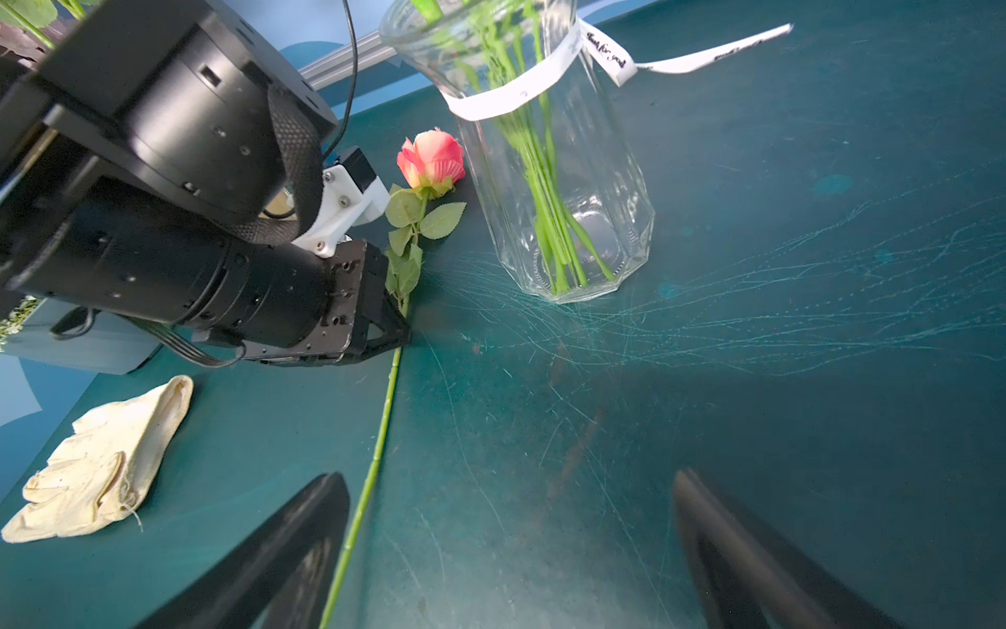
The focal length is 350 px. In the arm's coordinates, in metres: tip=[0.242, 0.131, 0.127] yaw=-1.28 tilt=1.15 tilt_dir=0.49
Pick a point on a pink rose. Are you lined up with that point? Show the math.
Pink rose: at (431, 160)
Going straight down, the gripper lands at: (596, 541)
Error right in the picture: about -0.112 m
Error up in the picture: about 0.307 m
Picture right, in the arm's axes = (cos(yaw), sin(yaw)) = (cos(-1.28), sin(-1.28)) = (0.287, -0.958)
Picture up, in the arm's axes = (-sin(yaw), cos(yaw)) = (0.958, 0.287)
Move = error right * picture right + error up * picture up = -0.112 * (0.287, -0.958) + 0.307 * (0.958, 0.287) = (0.262, 0.195) m
Goal = tip + move = (0.242, 0.131) + (0.262, 0.195) = (0.504, 0.326) m
Length of the move = sqrt(0.262^2 + 0.195^2) = 0.327 m
Lined up (within 0.02 m)? 0.327 >= 0.02, so no
